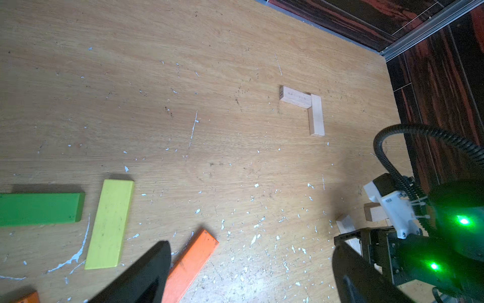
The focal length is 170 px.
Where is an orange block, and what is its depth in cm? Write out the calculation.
Pixel: (197, 254)
Opposite edges: (177, 262), (197, 275)
Apparent size = sqrt((197 - 177)^2 + (275 - 262)^2) = 24 px
Actual size: about 3.1 cm
Depth = focal length * actual size / apparent size = 170 * 3.1 / 24 = 22.0 cm
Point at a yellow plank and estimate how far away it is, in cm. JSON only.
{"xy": [116, 193], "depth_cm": 20.2}
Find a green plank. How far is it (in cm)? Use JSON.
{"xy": [61, 212], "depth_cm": 17.9}
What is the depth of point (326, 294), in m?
0.312
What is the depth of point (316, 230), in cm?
33.1
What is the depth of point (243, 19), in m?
0.365
